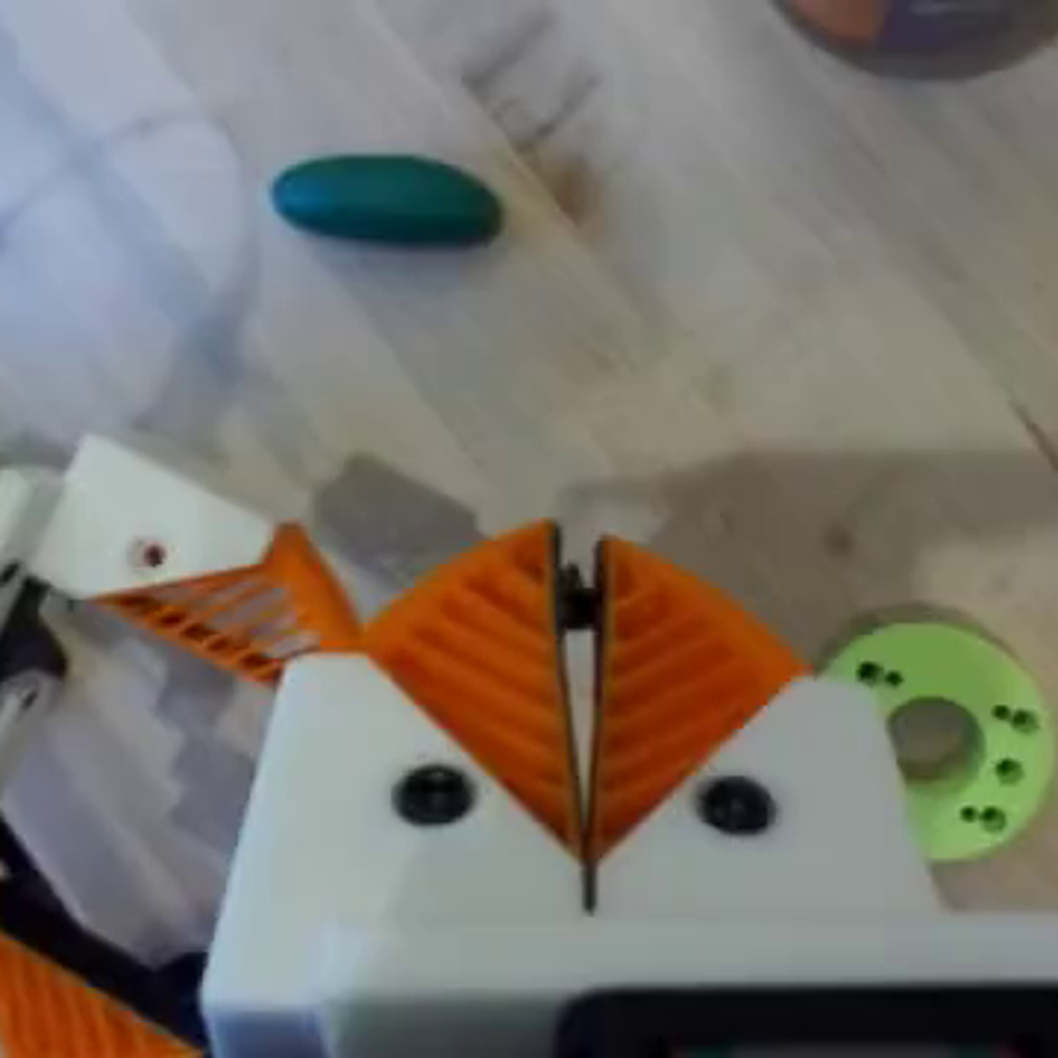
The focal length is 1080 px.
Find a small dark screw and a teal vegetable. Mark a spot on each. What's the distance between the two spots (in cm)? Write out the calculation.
Small dark screw: pixel (433, 794), depth ≈ 13.9 cm
Teal vegetable: pixel (395, 201), depth ≈ 41.0 cm
Difference across the image ≈ 16.3 cm
Depth difference = 41.0 − 13.9 = 27.1 cm
Distance = √(difference across the image² + depth difference²) = √(16.3² + 27.1²) = 31.6 cm
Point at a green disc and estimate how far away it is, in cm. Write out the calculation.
Pixel: (956, 695)
Edges: (898, 624), (1016, 832)
Span in pixels = √((1016 − 898)² + (832 − 624)²) = 239 px
Physical span ≈ 8.8 cm
Distance from the camera = focal length × physical span ÷ span in pixels = 1080 × 8.8 ÷ 239 = 39.8 cm
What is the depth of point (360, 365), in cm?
44.3
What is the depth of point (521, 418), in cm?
43.6
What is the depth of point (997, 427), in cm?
41.5
